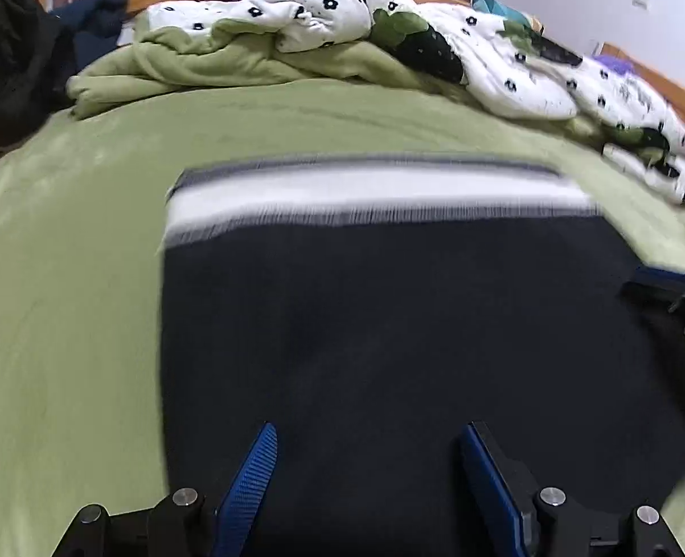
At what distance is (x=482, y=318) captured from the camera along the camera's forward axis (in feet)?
0.479

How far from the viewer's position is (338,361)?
0.129 m

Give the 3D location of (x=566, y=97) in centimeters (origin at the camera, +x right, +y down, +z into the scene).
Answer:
(47.1, -42.6, 58.4)

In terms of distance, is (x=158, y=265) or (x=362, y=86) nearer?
(x=158, y=265)

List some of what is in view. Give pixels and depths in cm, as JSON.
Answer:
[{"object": "crumpled white flowered quilt", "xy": [466, 59], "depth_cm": 56.4}]

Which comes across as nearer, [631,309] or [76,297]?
[631,309]

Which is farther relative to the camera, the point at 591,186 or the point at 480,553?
the point at 591,186

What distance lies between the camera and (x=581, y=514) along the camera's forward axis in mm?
51

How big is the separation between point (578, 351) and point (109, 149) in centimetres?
50.6

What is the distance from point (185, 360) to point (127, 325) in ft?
0.242

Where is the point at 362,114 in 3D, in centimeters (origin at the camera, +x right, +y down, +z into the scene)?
(2.3, -22.5, 44.2)

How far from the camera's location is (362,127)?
410 millimetres

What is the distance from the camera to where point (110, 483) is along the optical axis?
108mm

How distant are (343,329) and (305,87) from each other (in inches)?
21.17

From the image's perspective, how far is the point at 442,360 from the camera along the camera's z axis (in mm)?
132

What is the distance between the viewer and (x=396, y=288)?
0.152m

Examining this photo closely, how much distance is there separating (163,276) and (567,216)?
24.6 centimetres

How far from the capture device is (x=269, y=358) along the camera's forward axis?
0.128m
